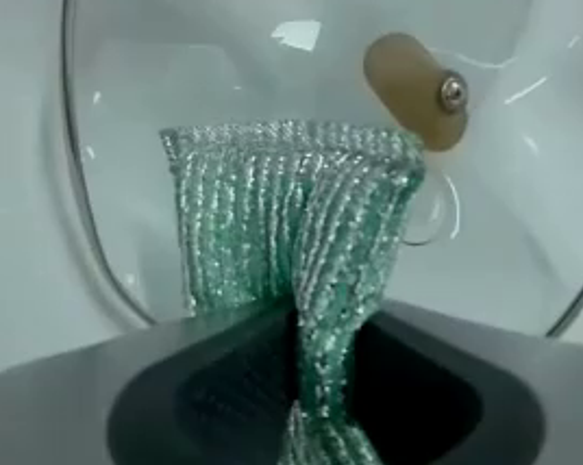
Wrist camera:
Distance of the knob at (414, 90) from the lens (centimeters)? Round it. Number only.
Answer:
14
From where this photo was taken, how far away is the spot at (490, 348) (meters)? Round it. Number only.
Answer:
0.07
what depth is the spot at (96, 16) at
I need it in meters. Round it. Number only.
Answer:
0.10
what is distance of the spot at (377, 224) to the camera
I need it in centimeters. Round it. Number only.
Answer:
9
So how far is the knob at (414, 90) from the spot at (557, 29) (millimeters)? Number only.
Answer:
182
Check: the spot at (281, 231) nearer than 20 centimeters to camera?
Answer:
yes
